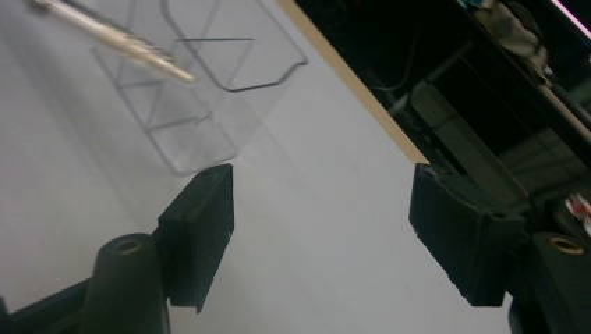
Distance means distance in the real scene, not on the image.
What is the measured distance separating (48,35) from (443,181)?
269mm

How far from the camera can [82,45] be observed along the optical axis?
0.734ft

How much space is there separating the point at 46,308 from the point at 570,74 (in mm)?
1892

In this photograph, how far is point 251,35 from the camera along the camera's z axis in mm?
196

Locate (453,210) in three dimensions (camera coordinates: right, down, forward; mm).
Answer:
(40, 11, 76)

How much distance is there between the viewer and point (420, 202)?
0.092 m

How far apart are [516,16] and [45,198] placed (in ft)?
4.804

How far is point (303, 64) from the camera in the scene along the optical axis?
0.174m

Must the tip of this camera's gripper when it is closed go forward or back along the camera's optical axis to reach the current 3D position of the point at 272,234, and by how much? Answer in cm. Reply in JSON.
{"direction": "forward", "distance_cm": 11.1}

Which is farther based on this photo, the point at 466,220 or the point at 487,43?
the point at 487,43

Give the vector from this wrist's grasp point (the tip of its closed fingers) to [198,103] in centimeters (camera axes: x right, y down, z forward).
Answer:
(-6.1, -4.0, 5.0)

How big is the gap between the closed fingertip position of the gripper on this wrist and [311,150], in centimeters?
18.9

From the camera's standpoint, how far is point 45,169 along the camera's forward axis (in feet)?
0.546

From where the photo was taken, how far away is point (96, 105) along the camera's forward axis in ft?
0.669

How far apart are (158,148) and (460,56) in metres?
1.605

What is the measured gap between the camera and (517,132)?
1440mm

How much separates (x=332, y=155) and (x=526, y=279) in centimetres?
25.4

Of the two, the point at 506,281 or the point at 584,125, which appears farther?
the point at 584,125

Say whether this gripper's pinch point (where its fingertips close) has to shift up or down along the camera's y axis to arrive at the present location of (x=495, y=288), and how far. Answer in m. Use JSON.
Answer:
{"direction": "down", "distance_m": 0.022}

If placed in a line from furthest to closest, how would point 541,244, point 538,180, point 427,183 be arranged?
point 538,180 → point 427,183 → point 541,244

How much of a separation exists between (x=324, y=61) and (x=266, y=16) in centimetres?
24.6

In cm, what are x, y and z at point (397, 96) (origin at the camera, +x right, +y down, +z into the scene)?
(55.6, -37.8, 163.3)

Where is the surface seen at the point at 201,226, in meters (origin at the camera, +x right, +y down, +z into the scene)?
(-0.022, 0.014, 0.071)

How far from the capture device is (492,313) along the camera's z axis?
315mm

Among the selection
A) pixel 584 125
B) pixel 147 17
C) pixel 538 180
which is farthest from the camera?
pixel 538 180

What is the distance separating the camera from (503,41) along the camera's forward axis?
110.2 cm
